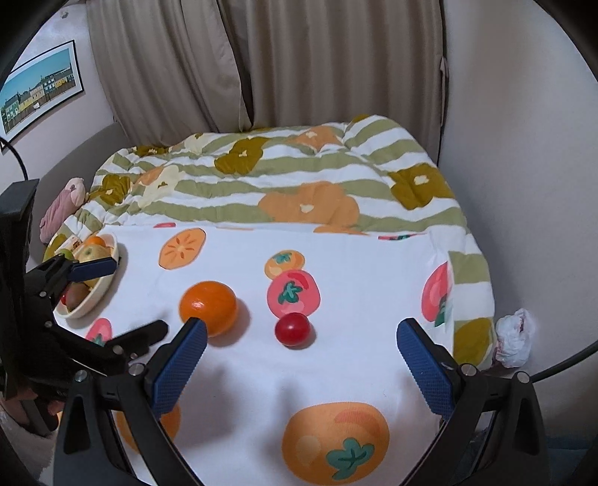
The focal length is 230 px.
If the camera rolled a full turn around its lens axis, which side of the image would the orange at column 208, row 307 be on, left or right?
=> left
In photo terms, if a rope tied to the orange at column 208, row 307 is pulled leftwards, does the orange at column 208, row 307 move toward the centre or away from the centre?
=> away from the centre
